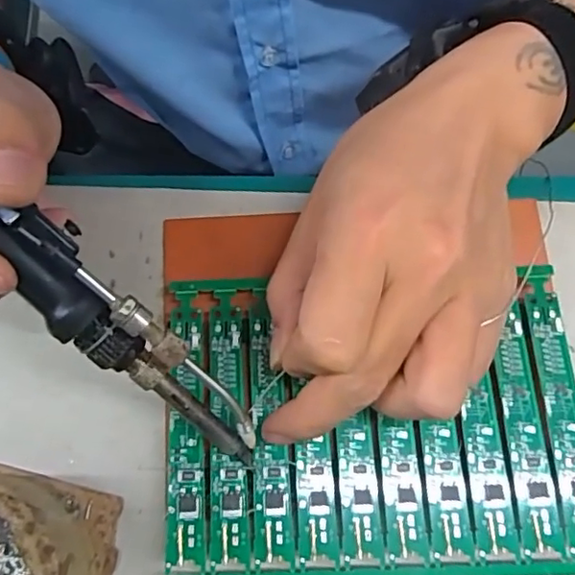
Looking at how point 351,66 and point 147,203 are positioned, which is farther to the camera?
point 351,66

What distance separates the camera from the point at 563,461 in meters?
0.233

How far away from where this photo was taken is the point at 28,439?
9.61 inches

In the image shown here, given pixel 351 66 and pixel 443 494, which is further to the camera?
pixel 351 66

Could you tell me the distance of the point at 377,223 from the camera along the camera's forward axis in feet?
0.619

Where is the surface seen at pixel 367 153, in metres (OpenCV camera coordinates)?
(0.028, -0.048, 0.211)

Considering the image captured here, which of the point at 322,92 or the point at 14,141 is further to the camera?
the point at 322,92

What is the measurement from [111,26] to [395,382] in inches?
10.37

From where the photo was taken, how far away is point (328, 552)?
0.223 meters

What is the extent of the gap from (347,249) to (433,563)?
0.126 meters

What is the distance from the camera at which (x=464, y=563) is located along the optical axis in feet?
0.731

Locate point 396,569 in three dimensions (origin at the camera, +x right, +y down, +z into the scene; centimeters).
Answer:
(4.1, 10.6, 22.2)

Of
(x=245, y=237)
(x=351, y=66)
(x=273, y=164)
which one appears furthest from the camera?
(x=273, y=164)

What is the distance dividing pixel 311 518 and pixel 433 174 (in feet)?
0.448

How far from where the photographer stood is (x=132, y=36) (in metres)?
0.340

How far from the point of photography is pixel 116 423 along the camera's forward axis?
248 millimetres

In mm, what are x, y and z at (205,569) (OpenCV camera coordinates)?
(-31, 106, 219)

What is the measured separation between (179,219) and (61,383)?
0.299 feet

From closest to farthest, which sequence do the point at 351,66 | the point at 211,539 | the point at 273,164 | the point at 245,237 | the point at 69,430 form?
1. the point at 211,539
2. the point at 69,430
3. the point at 245,237
4. the point at 351,66
5. the point at 273,164

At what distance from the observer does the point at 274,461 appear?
0.761 feet

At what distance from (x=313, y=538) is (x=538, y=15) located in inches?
9.11

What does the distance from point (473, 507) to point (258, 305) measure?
0.382 ft

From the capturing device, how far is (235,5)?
31.4cm
